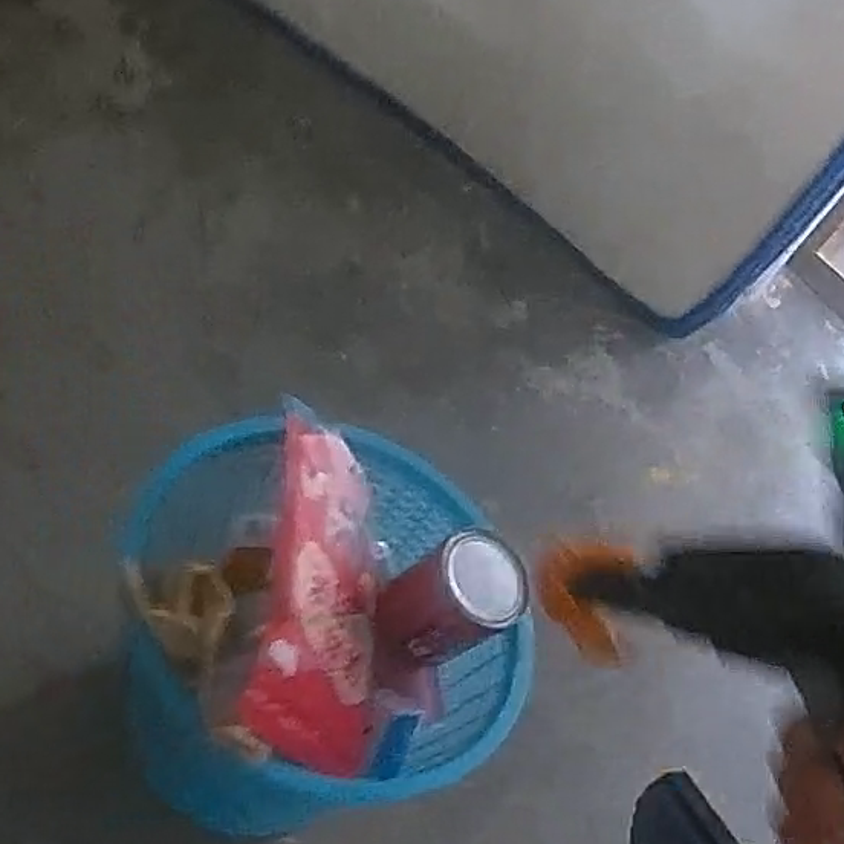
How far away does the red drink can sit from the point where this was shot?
53.5 centimetres
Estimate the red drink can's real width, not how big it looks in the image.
5.9 centimetres
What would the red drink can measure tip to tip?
9.8 centimetres
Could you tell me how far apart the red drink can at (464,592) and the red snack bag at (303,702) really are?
12.1 centimetres
